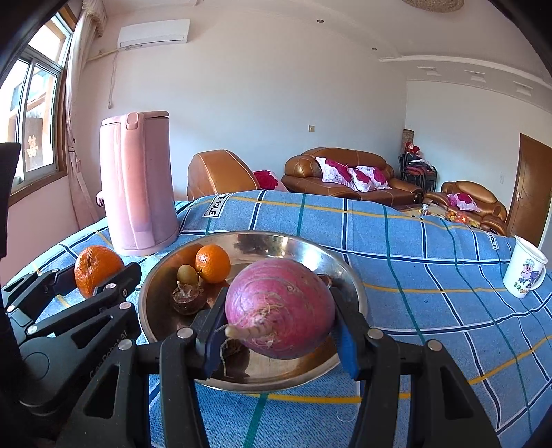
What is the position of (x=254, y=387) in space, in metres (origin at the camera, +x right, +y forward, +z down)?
(-0.015, 0.109, 0.094)

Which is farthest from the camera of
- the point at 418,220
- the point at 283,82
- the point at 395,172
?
the point at 395,172

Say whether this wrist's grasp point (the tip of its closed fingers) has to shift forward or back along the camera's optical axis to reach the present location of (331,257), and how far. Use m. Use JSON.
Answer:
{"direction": "forward", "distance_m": 0.130}

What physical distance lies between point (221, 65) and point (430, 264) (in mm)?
2615

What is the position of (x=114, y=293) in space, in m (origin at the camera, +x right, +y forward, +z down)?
(-0.093, 0.091, 0.032)

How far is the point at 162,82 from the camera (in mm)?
1541

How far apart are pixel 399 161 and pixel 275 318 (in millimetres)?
4444

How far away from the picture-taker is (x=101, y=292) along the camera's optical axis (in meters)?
0.09

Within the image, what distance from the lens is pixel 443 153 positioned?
2.90 m

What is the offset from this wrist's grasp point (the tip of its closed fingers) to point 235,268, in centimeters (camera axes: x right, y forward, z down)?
(-5.9, 15.1, 0.6)

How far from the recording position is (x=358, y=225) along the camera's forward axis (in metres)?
0.35

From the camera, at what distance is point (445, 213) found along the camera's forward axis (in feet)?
5.39

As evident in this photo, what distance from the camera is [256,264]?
0.319 ft

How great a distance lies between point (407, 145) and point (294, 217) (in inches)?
163.13

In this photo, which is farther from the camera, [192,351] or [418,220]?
[418,220]

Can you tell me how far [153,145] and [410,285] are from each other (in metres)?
0.42

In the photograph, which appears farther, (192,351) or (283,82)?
(283,82)

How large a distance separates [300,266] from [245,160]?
250.5 cm

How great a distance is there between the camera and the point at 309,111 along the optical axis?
8.167 feet

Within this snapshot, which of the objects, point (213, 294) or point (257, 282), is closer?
point (257, 282)

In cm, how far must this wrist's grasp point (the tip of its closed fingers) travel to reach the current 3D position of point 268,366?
7.9

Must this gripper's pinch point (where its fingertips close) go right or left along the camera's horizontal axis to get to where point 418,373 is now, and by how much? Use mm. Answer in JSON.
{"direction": "right", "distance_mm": 51}

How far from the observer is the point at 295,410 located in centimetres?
11.8

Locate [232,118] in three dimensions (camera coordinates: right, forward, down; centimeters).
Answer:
(-52.8, 210.4, -135.2)

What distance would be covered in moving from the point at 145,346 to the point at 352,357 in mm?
81

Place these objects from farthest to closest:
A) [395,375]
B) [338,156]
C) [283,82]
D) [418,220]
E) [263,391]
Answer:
[338,156] → [283,82] → [418,220] → [263,391] → [395,375]

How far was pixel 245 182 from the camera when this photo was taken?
47.41 inches
